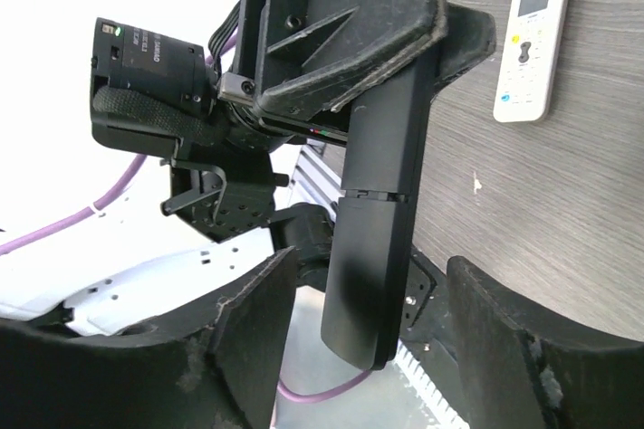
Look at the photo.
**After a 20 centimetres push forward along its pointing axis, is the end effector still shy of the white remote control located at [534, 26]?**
yes

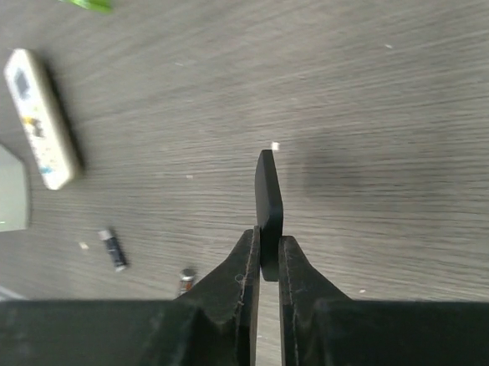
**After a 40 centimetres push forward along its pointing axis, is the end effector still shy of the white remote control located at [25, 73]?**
no

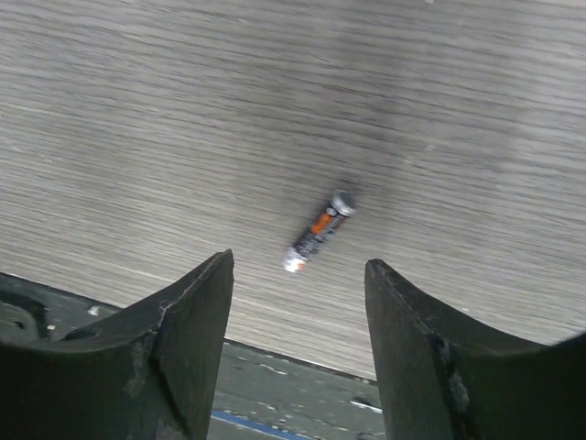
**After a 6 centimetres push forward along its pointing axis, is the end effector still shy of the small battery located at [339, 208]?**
no

